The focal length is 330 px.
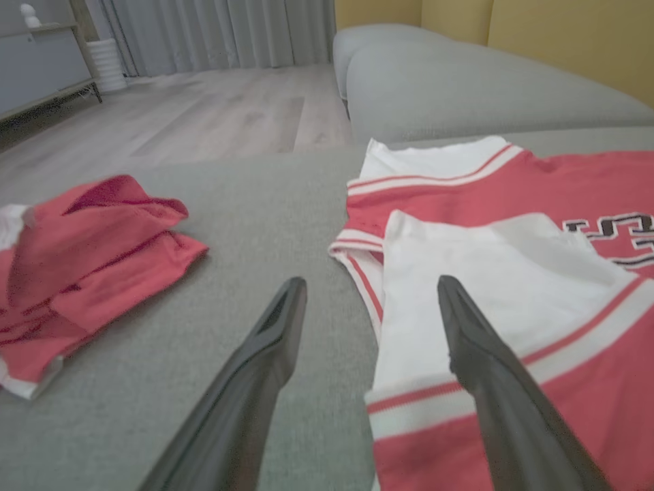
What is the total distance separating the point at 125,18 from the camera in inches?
122.58

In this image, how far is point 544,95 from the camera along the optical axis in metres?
0.58

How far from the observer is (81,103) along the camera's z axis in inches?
100.90

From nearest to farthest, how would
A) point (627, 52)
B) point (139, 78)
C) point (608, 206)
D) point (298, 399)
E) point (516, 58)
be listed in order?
point (298, 399) < point (608, 206) < point (627, 52) < point (516, 58) < point (139, 78)

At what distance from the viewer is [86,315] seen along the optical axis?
17.6 centimetres

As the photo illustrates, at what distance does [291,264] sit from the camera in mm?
208

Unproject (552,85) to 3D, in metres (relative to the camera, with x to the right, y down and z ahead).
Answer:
(0.445, -0.320, 0.613)

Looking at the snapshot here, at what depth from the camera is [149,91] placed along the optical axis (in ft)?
8.94

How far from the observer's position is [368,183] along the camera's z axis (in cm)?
25.9

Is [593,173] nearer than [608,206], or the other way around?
[608,206]

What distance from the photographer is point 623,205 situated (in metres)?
0.21

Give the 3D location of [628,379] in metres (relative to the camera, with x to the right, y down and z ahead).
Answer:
(0.121, 0.054, 0.115)

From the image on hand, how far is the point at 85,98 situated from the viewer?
2710 mm

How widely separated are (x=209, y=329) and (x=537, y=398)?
6.17 inches

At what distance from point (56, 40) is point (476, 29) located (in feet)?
7.76

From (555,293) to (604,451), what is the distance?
0.07 metres

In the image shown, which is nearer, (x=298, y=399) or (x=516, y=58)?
(x=298, y=399)

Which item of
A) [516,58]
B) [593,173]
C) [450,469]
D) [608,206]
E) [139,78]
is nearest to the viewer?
[450,469]

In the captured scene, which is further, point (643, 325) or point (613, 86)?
point (613, 86)

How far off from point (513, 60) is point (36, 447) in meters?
1.13

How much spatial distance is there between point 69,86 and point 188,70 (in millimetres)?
1371

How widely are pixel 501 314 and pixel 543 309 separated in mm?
21

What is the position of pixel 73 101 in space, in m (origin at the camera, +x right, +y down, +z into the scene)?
(-1.856, -1.059, 2.655)
